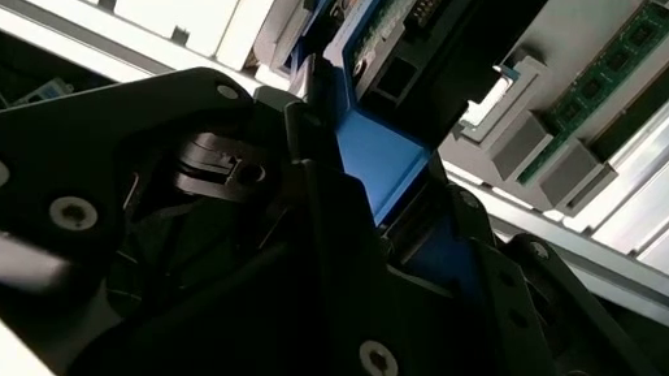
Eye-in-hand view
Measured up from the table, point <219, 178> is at 0.17 m.
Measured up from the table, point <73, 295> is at 0.22 m.
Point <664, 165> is 0.00 m above the table.
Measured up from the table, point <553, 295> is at 0.18 m.
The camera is 0.26 m above the table.
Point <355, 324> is 0.22 m above the table.
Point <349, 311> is 0.21 m above the table.
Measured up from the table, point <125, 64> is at 0.00 m.
